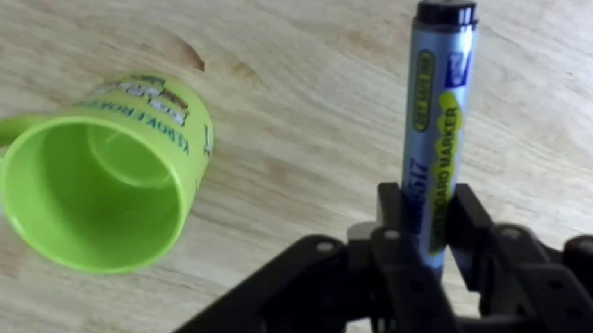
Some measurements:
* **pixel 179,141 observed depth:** 25 cm.
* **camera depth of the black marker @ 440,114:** 14 cm.
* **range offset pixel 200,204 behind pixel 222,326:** 25 cm.
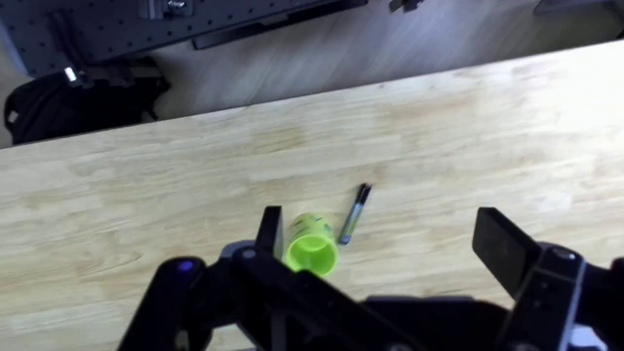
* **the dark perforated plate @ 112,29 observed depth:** 50 cm.
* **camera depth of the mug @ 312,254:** 68 cm.
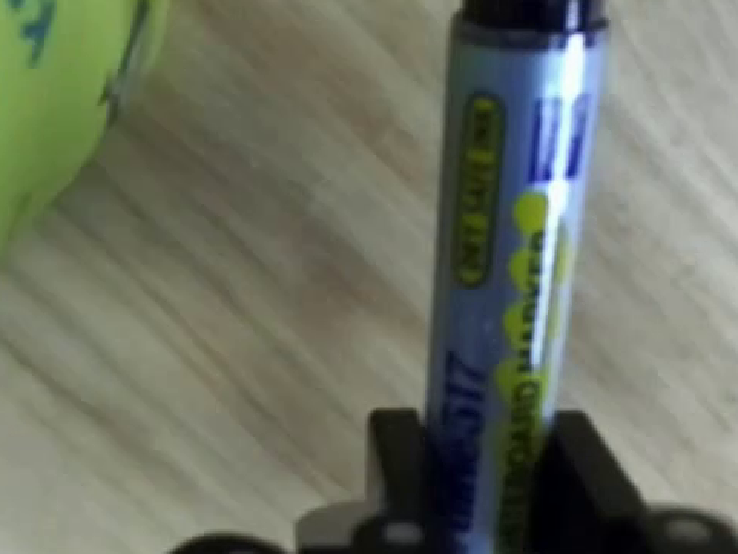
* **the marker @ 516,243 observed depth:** 14 cm.
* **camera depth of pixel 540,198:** 14 cm.
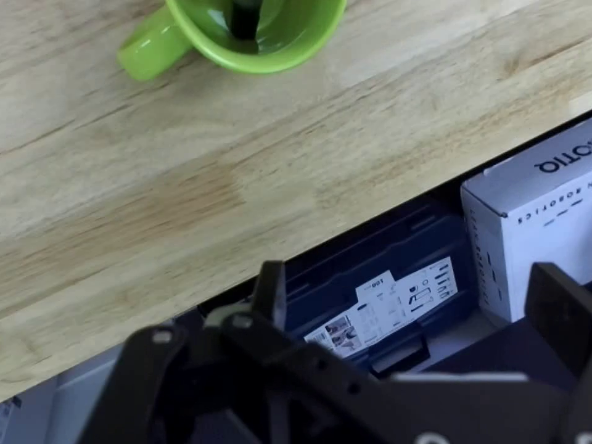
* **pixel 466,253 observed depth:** 78 cm.
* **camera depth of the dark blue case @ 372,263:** 72 cm.
